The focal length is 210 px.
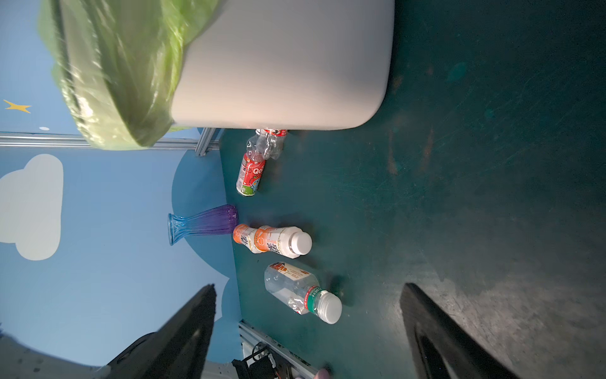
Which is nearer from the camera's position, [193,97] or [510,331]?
[193,97]

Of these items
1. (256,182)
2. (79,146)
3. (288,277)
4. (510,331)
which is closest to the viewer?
(510,331)

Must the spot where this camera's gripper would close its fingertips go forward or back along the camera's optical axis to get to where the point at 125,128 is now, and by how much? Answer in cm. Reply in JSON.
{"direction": "forward", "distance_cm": 3.1}

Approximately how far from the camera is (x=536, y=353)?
0.188 meters

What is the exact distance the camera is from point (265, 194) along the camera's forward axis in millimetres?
609

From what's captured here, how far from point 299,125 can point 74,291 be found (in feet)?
3.015

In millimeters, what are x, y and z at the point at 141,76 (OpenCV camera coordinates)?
(-92, -52, 120)

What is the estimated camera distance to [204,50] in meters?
0.136

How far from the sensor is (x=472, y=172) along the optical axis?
0.715 ft

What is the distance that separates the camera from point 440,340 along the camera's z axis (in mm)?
69

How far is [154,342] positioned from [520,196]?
27.2 centimetres

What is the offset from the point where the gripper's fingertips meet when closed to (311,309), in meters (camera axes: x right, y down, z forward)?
(0.012, 0.171, 0.277)

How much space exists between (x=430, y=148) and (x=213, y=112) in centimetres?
23.5

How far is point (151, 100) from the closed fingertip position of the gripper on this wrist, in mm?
137

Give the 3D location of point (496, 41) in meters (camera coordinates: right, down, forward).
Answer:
(0.180, -0.116, 0.198)

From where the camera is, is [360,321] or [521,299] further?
[360,321]

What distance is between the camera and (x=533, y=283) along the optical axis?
18.7cm

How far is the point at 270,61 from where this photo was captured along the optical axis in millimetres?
172

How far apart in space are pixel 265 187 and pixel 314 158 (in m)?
0.241

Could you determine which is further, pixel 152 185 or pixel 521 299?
pixel 152 185

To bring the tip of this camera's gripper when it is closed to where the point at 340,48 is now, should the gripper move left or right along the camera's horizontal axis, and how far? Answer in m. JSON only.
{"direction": "right", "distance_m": 0.036}

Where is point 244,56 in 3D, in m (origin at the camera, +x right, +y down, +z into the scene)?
(-0.044, -0.081, 0.156)

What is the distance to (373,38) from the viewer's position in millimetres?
239

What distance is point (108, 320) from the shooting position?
69.0 centimetres

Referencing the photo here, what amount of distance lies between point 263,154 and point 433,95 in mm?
351

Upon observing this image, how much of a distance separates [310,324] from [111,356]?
2.324 feet

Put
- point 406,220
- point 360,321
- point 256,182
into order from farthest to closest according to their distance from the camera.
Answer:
point 256,182 > point 360,321 > point 406,220
